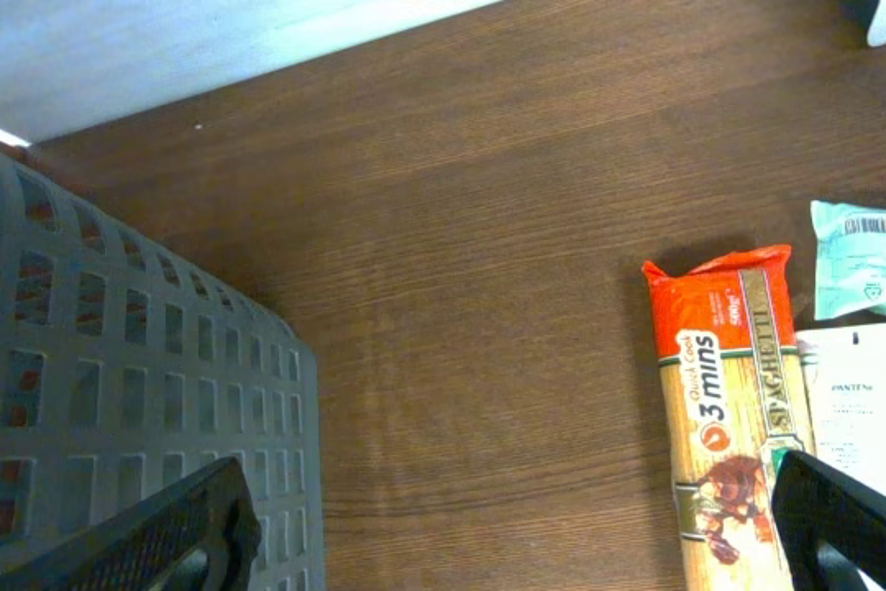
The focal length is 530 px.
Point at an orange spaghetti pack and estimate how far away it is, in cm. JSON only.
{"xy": [730, 368], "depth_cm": 32.2}
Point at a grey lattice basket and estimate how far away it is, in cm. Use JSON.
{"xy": [155, 375], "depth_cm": 23.2}
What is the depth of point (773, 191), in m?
0.382
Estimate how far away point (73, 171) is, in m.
0.529
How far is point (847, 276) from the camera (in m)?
0.330
